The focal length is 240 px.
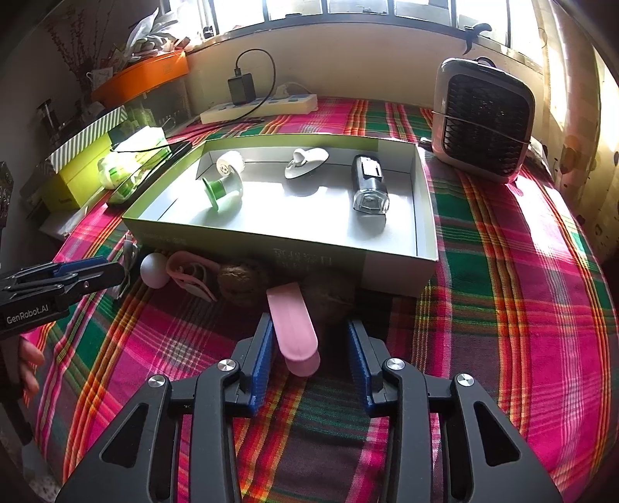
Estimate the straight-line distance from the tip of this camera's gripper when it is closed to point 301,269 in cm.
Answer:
3.2

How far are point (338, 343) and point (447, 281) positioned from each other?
83mm

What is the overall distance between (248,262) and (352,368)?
3.13 inches

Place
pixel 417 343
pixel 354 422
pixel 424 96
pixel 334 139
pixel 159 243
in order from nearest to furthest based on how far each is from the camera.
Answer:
pixel 354 422 < pixel 417 343 < pixel 159 243 < pixel 334 139 < pixel 424 96

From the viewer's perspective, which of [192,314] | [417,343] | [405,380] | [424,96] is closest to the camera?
[405,380]

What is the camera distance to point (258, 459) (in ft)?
0.276

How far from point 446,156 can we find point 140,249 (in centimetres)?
33.7

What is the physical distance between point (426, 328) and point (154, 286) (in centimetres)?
18.3

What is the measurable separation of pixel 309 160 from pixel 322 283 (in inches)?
5.10

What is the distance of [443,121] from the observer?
19.2cm

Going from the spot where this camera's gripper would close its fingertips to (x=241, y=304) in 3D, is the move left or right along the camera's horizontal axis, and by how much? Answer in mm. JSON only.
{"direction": "left", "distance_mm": 39}

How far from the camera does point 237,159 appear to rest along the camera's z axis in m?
0.224

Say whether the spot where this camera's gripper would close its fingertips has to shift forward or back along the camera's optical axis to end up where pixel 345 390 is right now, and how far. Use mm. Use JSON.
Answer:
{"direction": "back", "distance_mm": 23}

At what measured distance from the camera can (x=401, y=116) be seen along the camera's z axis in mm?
357

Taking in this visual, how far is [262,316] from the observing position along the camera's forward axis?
0.113m

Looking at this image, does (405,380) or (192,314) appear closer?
(405,380)

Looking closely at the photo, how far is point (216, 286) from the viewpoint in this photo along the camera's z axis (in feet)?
0.479

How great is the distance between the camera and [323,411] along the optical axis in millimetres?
100

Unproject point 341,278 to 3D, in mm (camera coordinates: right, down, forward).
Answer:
(18, 10, 124)

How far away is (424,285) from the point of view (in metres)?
0.122

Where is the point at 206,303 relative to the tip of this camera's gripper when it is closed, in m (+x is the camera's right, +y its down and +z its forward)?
(-0.068, -0.007, 0.017)

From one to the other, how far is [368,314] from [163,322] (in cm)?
13.5

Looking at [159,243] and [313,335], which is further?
[159,243]

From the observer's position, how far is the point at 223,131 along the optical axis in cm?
37.1

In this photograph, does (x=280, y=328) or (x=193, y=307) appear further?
(x=193, y=307)

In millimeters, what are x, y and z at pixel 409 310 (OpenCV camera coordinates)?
(60, 31, 129)

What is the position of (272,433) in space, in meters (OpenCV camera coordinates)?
(-0.017, 0.086, 0.094)
